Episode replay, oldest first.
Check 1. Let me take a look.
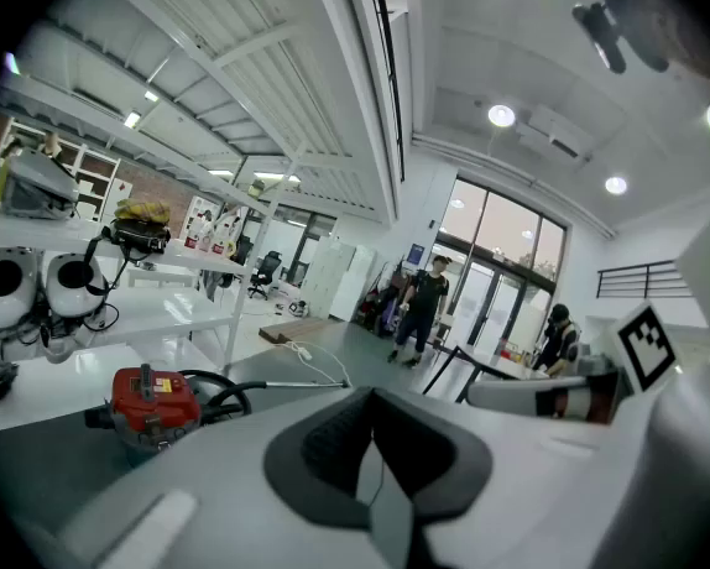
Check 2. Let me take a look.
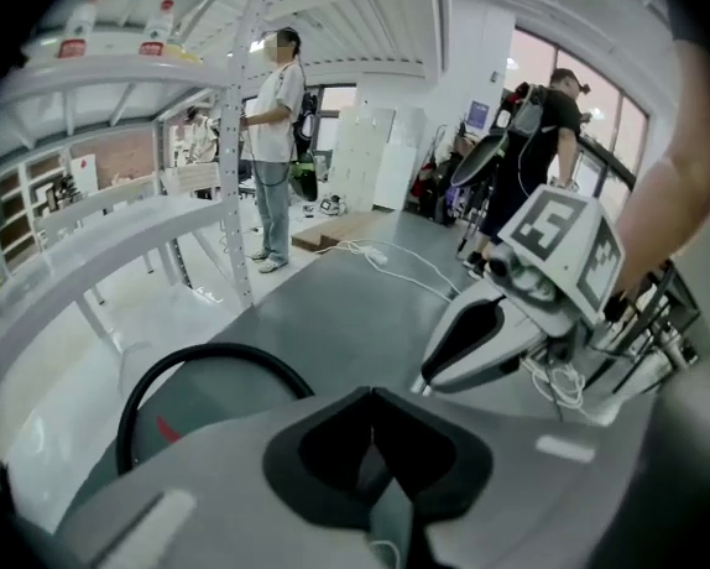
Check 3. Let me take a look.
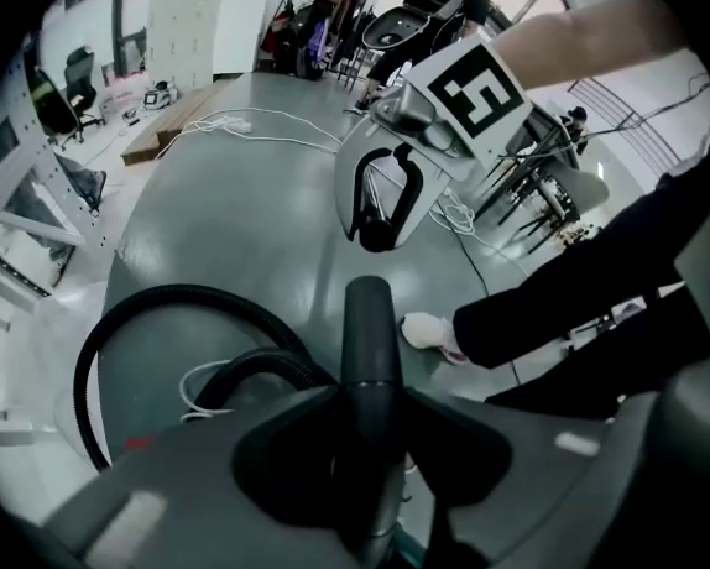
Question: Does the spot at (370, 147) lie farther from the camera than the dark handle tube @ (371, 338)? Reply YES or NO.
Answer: YES

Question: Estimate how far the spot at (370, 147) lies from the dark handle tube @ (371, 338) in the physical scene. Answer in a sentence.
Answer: The spot at (370, 147) lies at a distance from the dark handle tube @ (371, 338) of about 0.5 feet.

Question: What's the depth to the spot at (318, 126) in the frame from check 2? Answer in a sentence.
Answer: The spot at (318, 126) in the frame from check 2 appears at a camera distance of 11.4 feet.

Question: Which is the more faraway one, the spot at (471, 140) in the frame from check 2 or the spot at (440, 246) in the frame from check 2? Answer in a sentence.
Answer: Of the spot at (471, 140) in the frame from check 2 and the spot at (440, 246) in the frame from check 2, the more remote from the camera is the spot at (471, 140) in the frame from check 2.

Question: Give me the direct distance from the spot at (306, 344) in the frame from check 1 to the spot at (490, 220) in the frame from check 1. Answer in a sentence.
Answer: The distance of the spot at (306, 344) in the frame from check 1 from the spot at (490, 220) in the frame from check 1 is about 16.8 feet.

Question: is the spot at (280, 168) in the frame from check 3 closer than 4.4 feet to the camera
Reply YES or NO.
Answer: YES

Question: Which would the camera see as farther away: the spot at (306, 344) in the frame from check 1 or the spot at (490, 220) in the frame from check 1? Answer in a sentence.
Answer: Seen from the camera, of the spot at (306, 344) in the frame from check 1 and the spot at (490, 220) in the frame from check 1 the further one is the spot at (490, 220) in the frame from check 1.

